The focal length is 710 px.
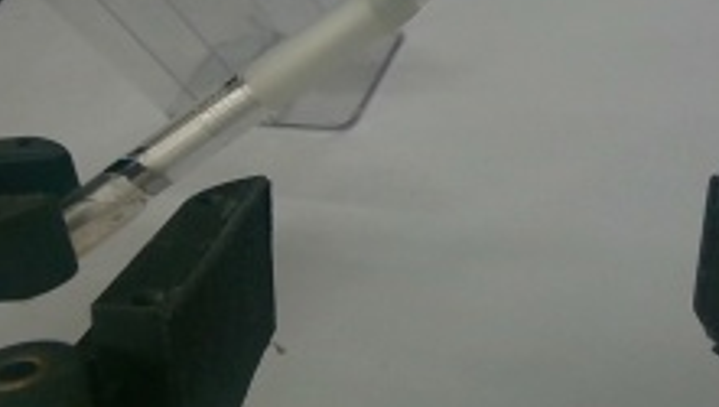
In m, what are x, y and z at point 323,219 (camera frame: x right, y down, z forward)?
(-0.013, 0.006, 0.274)

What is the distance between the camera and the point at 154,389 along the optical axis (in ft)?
0.214

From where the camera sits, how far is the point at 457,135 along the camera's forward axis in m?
0.264

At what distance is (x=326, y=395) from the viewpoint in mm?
227

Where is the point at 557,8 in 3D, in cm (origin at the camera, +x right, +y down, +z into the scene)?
(8.0, -7.9, 27.6)

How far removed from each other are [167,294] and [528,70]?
8.76 inches

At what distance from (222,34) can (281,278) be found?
94 mm

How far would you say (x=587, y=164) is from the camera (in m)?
0.227

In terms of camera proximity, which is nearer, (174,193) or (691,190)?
(691,190)

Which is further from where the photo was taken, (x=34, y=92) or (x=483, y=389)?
(x=34, y=92)

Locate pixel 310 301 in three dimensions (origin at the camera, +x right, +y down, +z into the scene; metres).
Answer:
(-0.016, 0.034, 0.253)

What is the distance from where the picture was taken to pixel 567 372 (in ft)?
0.629

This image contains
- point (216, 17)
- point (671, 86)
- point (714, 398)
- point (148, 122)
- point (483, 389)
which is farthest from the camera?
point (148, 122)

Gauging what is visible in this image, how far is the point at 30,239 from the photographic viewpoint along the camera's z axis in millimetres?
156

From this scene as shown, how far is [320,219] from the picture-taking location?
0.274 meters

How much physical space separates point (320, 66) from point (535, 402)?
10.9 centimetres

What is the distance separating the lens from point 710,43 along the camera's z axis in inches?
9.03

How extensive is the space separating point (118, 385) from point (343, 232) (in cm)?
20.0

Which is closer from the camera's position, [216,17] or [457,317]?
[457,317]

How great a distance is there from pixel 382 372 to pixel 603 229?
81 mm

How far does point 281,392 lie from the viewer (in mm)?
236

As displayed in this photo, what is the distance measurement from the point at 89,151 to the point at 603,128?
0.914ft

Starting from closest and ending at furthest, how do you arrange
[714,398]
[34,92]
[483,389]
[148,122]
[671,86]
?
[714,398] → [483,389] → [671,86] → [148,122] → [34,92]
